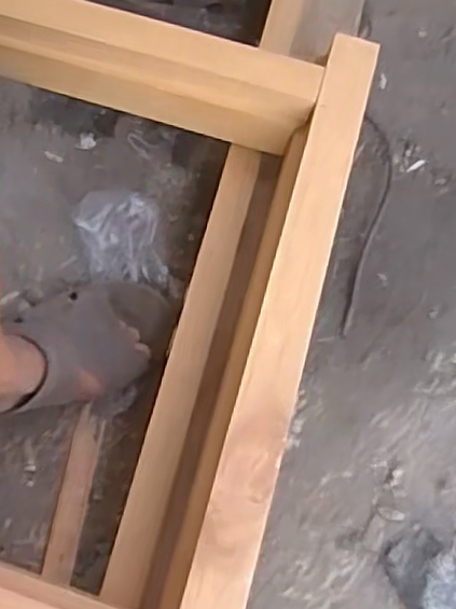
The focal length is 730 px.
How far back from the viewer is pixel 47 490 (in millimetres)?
738

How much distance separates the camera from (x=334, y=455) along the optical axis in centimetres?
78.0

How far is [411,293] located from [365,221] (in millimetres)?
99

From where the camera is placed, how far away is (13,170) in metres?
0.83

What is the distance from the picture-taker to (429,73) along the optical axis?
0.95 m

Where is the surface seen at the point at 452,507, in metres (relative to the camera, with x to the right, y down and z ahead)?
(0.213, 0.195, 0.772)

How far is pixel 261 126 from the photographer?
74.1cm

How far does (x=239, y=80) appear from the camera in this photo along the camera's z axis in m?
0.70

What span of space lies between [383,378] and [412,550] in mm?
167

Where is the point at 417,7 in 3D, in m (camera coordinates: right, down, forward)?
(0.250, -0.401, 0.987)

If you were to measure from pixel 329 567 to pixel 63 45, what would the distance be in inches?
22.55

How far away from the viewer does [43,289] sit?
0.80 metres

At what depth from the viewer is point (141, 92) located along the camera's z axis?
0.73 m

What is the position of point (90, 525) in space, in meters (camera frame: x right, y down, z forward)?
(-0.141, 0.219, 0.737)

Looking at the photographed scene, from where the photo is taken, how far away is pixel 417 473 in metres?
0.78
